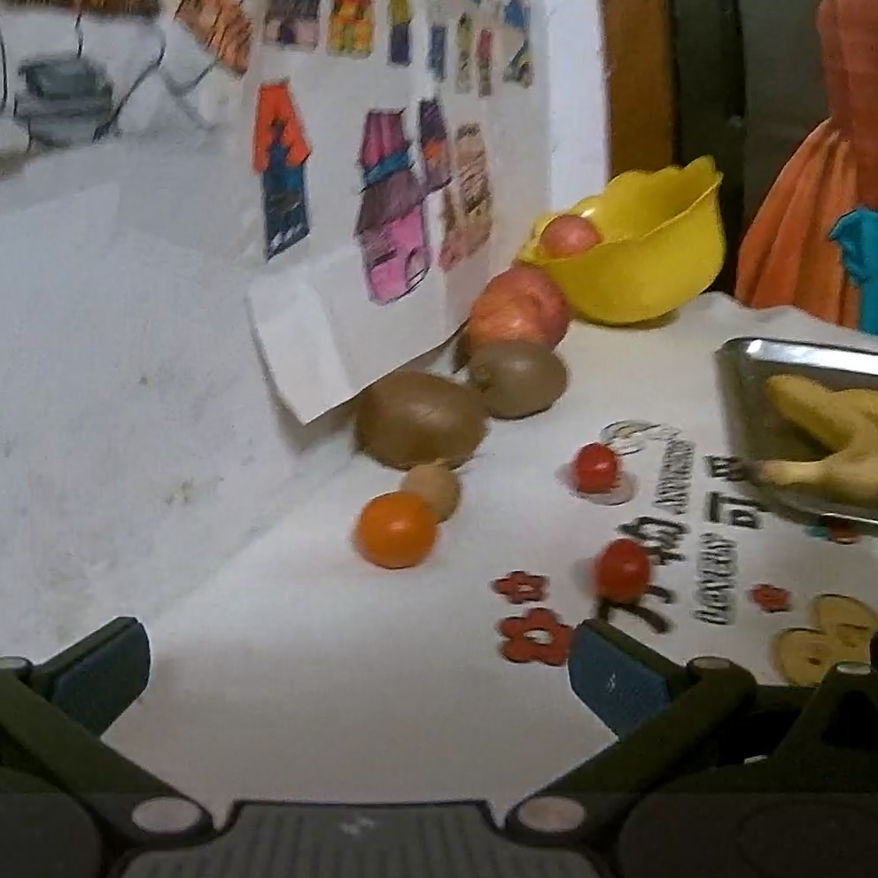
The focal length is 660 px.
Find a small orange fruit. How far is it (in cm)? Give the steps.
Pixel: (395, 532)
Edge pixels: (359, 517), (434, 542)
Apparent size = sqrt((434 - 359)^2 + (542 - 517)^2) = 79 px
Physical size: about 3.2 cm
Depth = focal length * physical size / apparent size = 660 * 3.2 / 79 = 26.7 cm
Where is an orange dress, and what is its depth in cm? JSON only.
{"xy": [858, 159], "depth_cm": 71.0}
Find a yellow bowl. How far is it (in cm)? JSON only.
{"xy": [661, 252], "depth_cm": 48.7}
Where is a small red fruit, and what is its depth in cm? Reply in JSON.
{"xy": [597, 463], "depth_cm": 30.7}
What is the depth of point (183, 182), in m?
0.222
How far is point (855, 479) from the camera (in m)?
0.260
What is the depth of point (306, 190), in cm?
28.8
